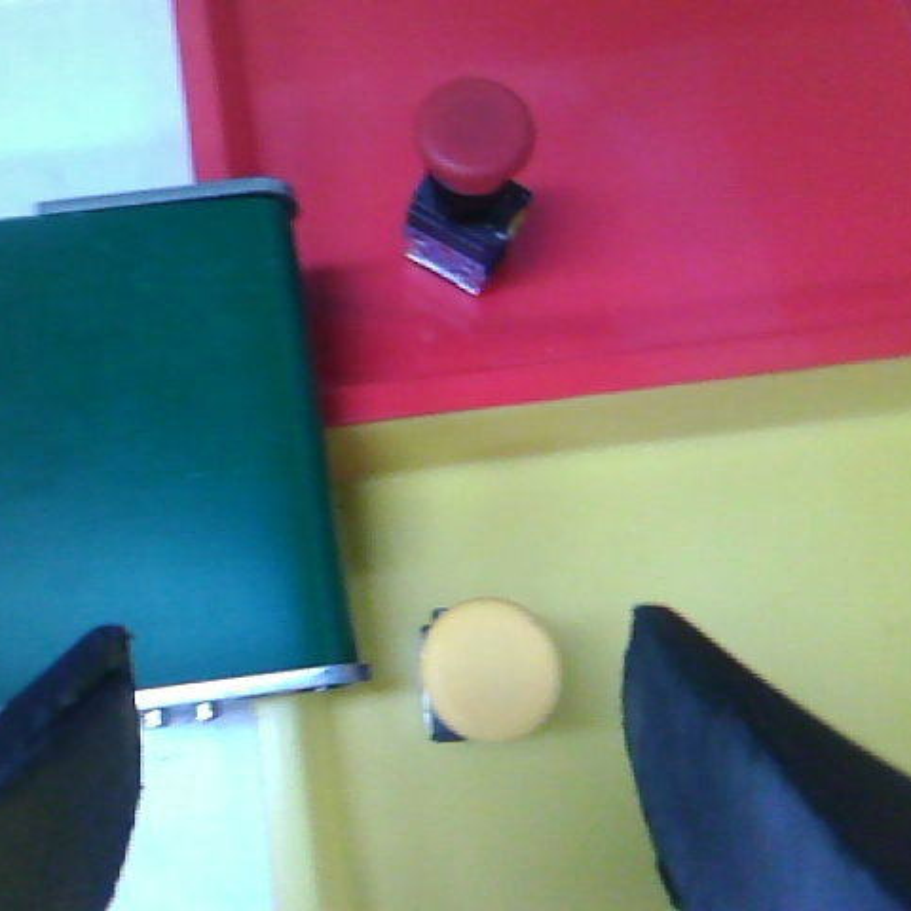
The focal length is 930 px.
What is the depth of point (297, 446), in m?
0.275
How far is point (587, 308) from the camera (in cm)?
36.3
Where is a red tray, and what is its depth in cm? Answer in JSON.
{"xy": [754, 175], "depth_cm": 38.3}
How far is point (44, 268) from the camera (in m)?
0.290
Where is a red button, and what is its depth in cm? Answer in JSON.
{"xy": [473, 124], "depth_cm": 29.5}
